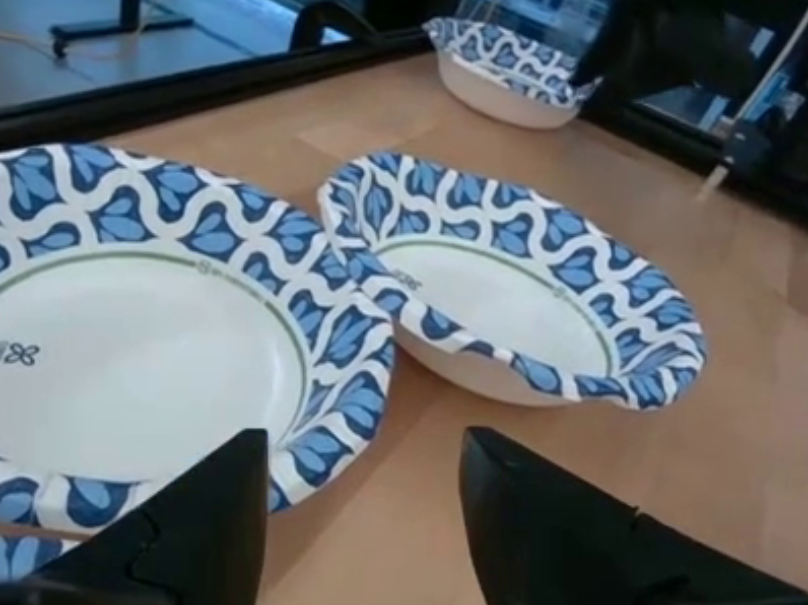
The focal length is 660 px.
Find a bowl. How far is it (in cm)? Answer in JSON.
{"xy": [539, 315], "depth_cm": 34.4}
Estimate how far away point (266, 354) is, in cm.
27.4
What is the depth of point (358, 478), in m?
0.248
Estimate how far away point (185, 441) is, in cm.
23.3
